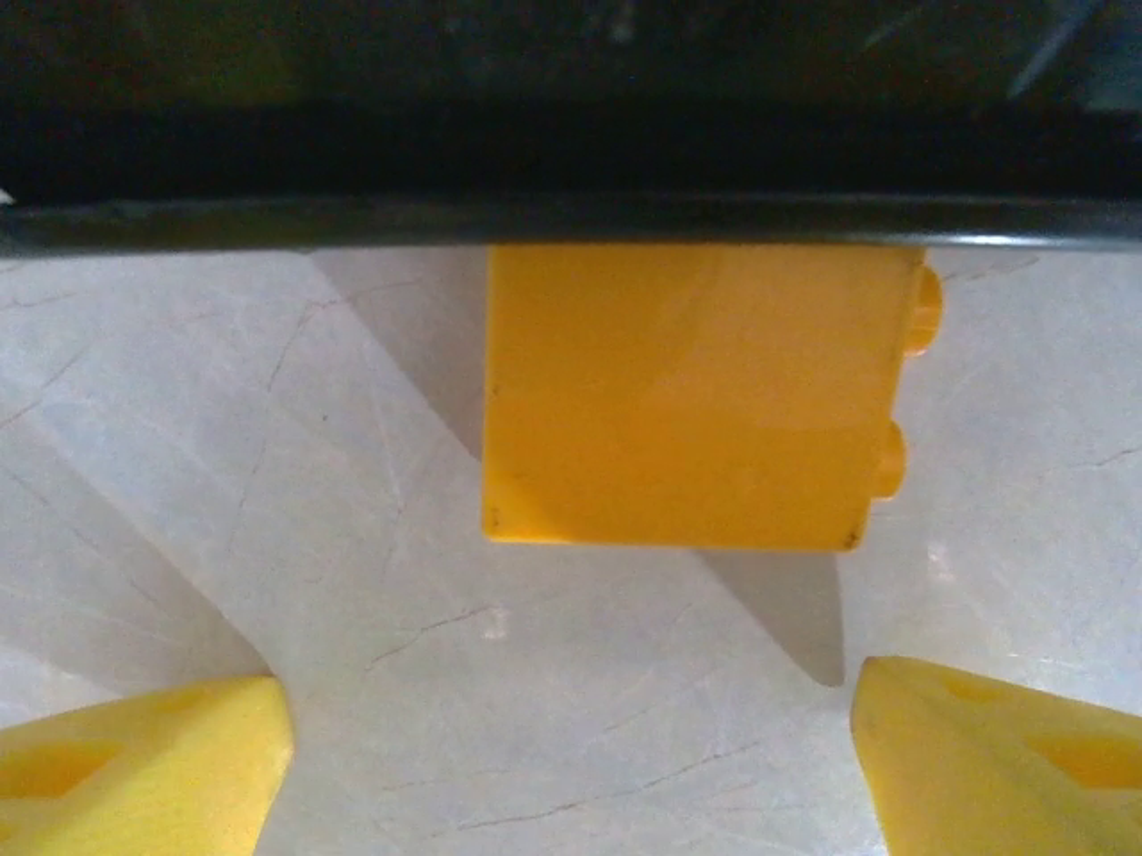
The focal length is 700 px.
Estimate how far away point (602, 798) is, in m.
0.098
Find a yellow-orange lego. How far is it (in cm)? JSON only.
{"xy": [687, 395], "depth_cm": 6.4}
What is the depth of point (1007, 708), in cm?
7.3
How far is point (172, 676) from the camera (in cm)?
9.0
